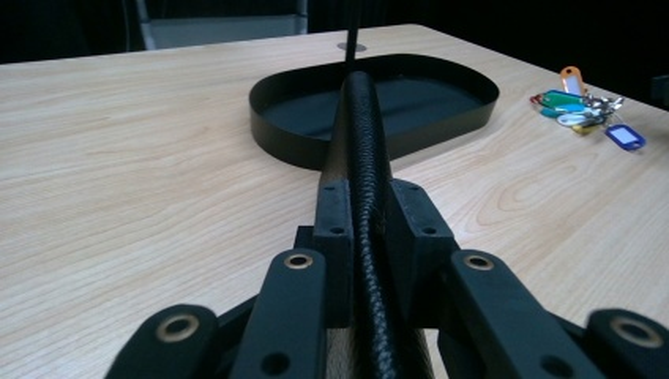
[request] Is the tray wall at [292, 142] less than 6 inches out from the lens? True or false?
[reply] false
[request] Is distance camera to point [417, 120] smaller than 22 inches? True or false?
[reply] true
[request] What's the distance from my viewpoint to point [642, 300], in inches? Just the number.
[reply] 8.3
